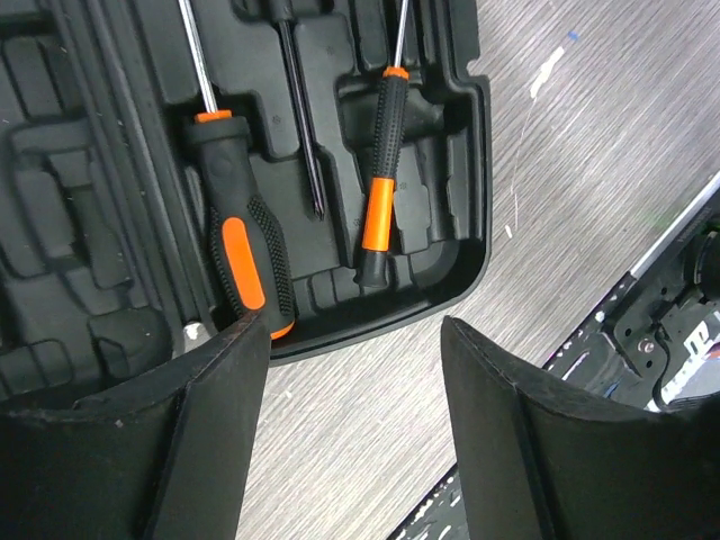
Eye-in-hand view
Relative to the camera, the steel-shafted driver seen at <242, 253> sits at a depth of 17.9 cm.
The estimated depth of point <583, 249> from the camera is 29.2 cm.
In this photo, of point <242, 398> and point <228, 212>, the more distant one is point <228, 212>.
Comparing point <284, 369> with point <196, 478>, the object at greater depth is point <284, 369>.
